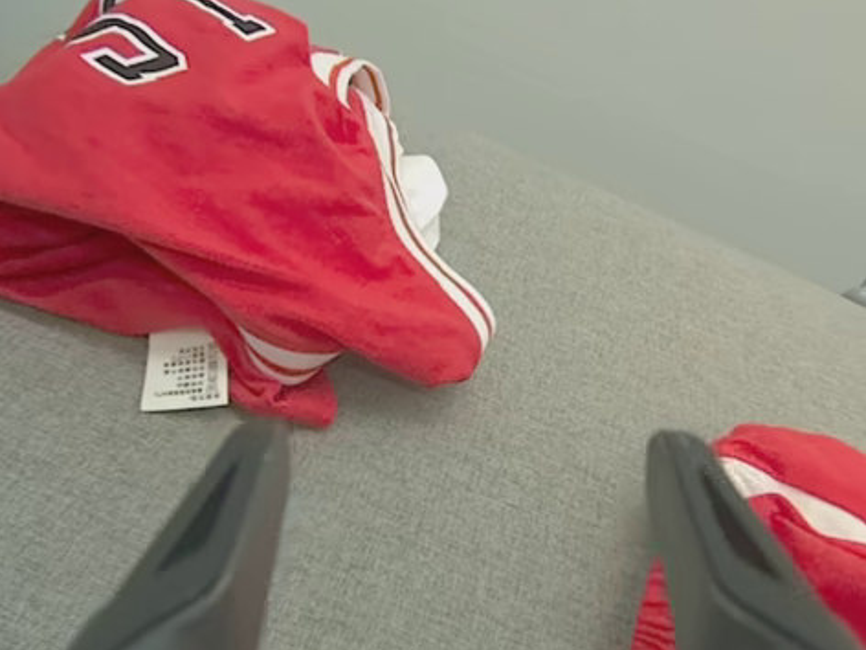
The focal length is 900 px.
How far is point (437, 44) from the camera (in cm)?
83.8
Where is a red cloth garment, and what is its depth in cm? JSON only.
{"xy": [151, 193], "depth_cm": 25.2}
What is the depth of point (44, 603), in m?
0.220
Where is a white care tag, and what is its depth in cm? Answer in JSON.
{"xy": [184, 386], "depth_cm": 27.2}
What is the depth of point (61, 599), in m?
0.222
